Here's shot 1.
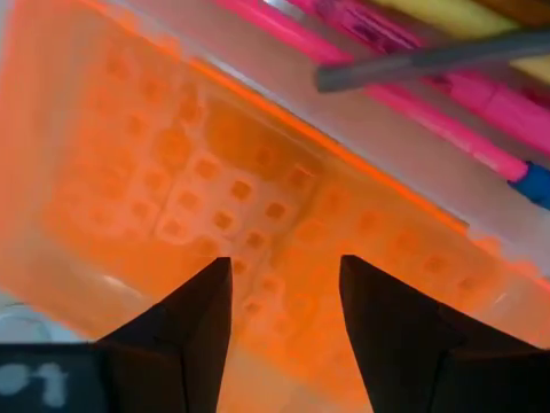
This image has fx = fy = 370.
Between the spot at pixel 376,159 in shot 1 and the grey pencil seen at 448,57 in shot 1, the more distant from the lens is the spot at pixel 376,159 in shot 1.
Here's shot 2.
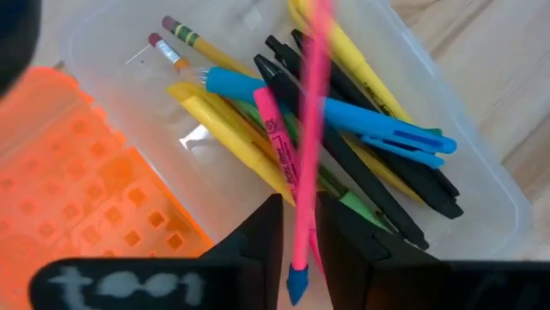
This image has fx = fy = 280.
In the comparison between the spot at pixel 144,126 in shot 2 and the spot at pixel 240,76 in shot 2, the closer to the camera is the spot at pixel 240,76 in shot 2.
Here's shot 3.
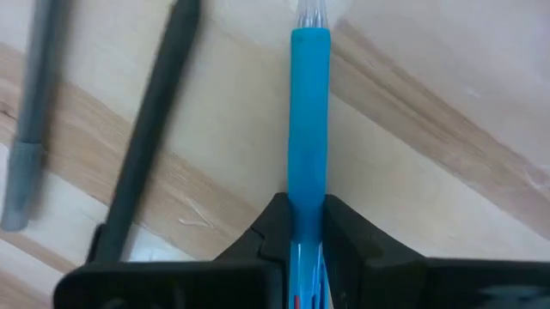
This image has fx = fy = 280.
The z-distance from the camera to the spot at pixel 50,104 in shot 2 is 14.4 cm.
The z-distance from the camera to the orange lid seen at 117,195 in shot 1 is 16.9 cm.
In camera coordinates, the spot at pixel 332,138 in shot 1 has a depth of 14.0 cm.
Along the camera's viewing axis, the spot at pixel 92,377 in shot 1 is 3.4 cm out.
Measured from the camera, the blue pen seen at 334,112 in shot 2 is 13.7 cm away.
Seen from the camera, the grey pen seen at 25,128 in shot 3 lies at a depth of 10.6 cm.
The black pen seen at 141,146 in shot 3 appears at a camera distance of 10.2 cm.
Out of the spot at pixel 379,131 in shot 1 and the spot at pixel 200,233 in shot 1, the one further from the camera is the spot at pixel 200,233 in shot 1.
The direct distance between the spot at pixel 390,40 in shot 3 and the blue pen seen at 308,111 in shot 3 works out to 3.7 cm.
